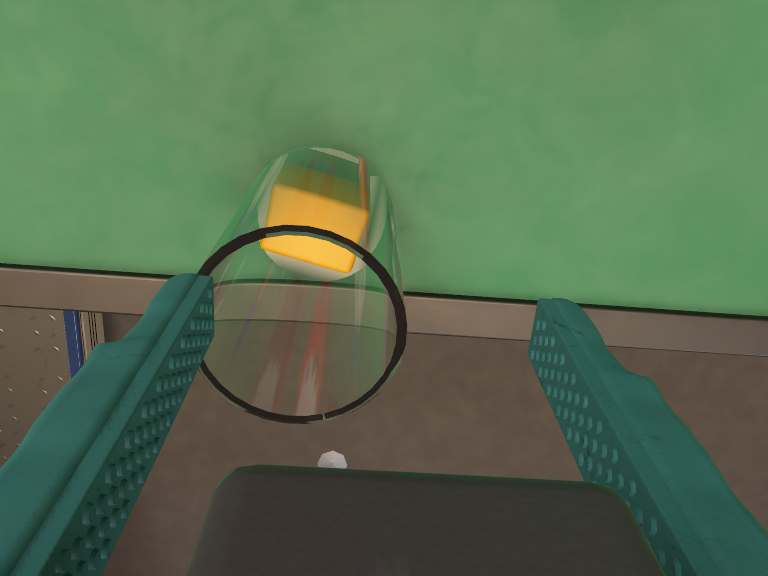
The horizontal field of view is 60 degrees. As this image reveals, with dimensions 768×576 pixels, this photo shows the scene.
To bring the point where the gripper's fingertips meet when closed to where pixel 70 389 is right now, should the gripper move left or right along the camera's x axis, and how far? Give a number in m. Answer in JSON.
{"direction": "left", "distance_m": 0.051}

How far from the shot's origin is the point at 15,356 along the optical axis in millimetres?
1070

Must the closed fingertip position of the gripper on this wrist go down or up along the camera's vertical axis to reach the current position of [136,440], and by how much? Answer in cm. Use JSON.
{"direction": "down", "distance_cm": 1.8}

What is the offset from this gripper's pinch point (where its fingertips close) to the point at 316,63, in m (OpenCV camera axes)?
(-0.030, -0.114, 0.146)

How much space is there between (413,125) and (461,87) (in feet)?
0.096

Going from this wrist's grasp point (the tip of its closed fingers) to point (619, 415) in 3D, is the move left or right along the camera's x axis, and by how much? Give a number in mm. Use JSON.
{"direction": "right", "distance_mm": 45}

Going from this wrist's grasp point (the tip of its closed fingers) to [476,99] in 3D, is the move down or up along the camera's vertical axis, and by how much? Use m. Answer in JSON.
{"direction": "up", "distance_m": 0.099}

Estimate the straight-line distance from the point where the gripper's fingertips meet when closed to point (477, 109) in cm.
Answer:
18.9

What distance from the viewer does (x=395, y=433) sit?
1.339 metres

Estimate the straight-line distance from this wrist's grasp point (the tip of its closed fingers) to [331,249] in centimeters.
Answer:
13.6

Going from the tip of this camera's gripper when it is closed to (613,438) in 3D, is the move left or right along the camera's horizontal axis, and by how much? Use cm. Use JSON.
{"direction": "right", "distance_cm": 4.2}

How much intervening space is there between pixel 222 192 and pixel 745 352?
30.4 centimetres

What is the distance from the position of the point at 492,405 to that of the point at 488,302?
996 millimetres

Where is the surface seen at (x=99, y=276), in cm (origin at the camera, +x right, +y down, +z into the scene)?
(-15.1, -0.6, 35.0)

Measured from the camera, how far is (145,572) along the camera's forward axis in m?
1.472

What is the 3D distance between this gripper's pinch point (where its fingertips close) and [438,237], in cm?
18.8

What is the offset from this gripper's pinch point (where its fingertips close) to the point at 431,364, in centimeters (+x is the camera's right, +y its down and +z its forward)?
(9.4, 14.1, 110.8)

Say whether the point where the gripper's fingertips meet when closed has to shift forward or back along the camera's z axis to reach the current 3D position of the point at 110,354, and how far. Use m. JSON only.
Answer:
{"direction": "back", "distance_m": 0.045}

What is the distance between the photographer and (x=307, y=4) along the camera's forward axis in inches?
11.97

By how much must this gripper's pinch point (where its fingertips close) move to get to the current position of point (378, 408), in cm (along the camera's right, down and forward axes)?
(-0.9, 23.3, 114.6)
